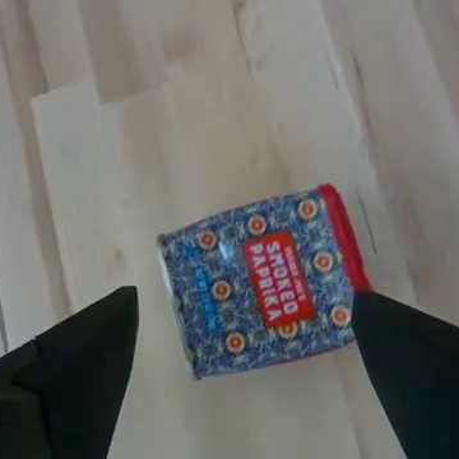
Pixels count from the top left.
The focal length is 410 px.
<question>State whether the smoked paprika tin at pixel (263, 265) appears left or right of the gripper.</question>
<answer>right</answer>
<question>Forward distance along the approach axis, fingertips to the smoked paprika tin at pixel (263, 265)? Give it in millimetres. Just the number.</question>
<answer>64</answer>
